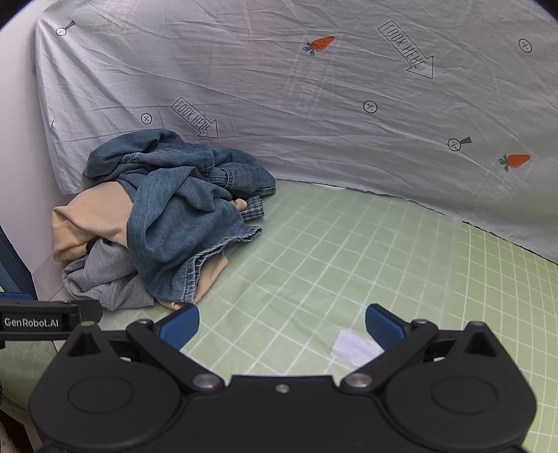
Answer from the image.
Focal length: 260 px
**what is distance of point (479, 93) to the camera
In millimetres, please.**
The camera is 315mm from point (479, 93).

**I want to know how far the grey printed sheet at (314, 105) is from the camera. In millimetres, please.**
Somewhere near 496mm.

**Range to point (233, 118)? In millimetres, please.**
Point (233, 118) sits about 554mm away.

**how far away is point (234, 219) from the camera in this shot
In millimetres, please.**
I'd estimate 442mm.

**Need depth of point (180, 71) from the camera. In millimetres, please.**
Somewhere near 460mm.

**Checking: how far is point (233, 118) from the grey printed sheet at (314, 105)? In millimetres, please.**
That's roughly 192mm.

